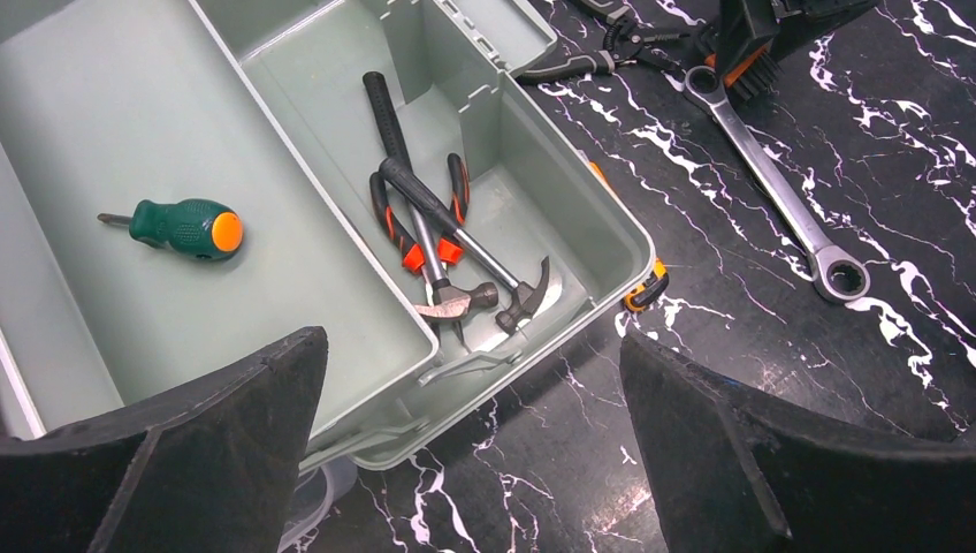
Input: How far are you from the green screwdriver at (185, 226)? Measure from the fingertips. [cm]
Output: 20.3 cm
